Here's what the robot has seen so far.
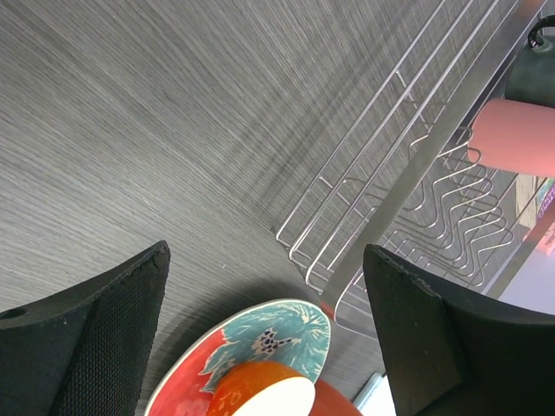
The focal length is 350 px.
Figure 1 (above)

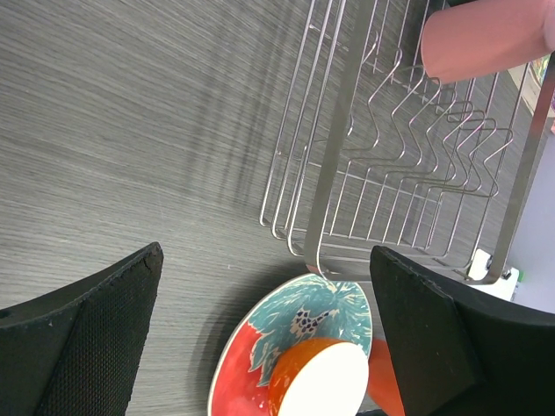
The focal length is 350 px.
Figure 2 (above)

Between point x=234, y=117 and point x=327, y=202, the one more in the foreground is point x=327, y=202.
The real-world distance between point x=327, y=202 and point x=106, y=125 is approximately 6.3 in.
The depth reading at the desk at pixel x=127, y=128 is 9.6 in.
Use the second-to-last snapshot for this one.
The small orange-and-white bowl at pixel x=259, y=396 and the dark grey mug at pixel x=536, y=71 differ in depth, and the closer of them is the small orange-and-white bowl.
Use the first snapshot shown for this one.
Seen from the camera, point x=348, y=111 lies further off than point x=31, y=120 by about 4.9 in.
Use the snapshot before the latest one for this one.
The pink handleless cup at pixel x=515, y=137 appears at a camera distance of 13.8 in.
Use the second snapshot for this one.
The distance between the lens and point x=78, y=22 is 8.5 in.
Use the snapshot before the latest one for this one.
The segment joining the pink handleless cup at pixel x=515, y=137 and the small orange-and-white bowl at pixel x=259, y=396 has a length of 14.0 in.
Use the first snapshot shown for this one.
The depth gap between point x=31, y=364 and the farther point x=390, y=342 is 2.2 in.
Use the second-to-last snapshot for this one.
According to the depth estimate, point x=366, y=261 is 5.7 in from the camera.
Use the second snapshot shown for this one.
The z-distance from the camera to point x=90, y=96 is 9.0 in.
